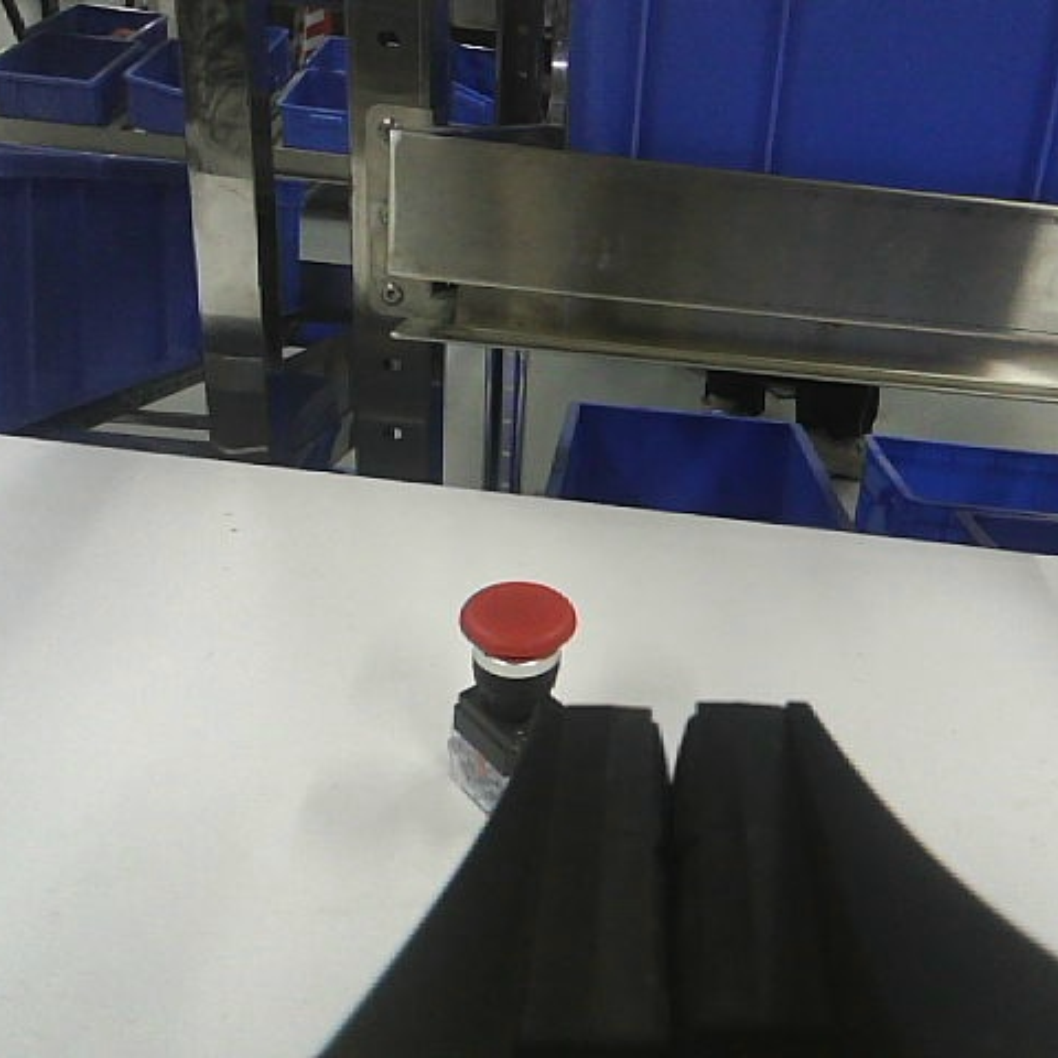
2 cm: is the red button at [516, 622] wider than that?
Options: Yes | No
Yes
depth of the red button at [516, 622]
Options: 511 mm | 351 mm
351 mm
